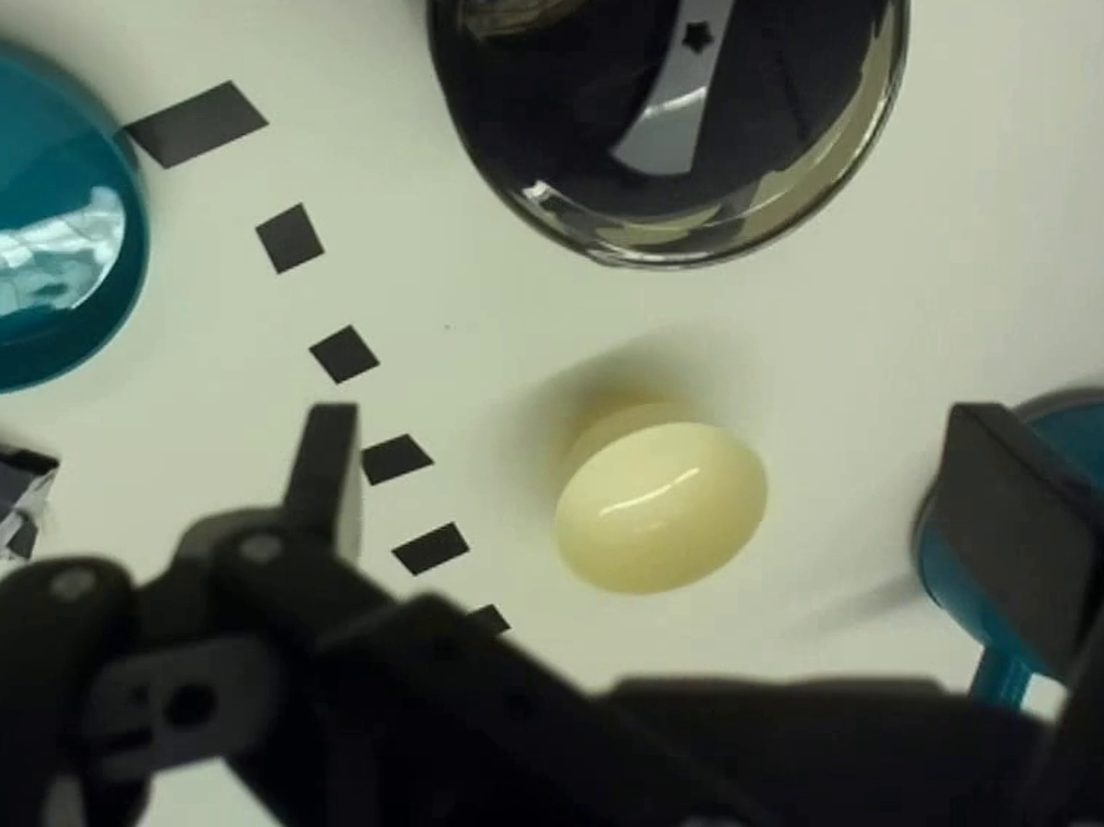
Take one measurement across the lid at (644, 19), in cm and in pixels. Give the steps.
Physical span ~ 11.4 cm
Edges: (429, 19), (904, 19)
Span in pixels = 904 - 429 = 475 px
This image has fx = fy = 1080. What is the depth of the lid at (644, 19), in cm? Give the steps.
Distance from the camera = focal length * physical span / span in pixels = 1080 * 11.4 / 475 = 25.9 cm
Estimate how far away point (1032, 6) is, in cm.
35.4
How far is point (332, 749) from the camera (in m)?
0.098
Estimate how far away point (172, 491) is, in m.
0.400
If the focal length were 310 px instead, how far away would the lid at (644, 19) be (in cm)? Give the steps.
Distance from the camera = focal length * physical span / span in pixels = 310 * 11.4 / 475 = 7.4 cm
